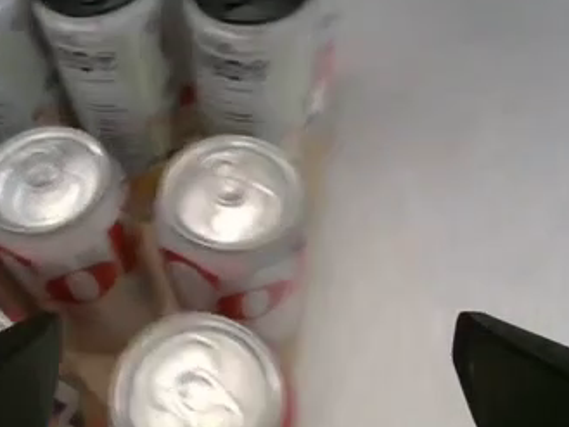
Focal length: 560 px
which nearer pixel (123, 140) or the cans at (111, 196):
The cans at (111, 196)
pixel (339, 154) z-depth:
0.448 m
straight-line distance pixel (123, 140) to pixel (346, 280):
0.182 m
depth of pixel (346, 280):
0.388 m
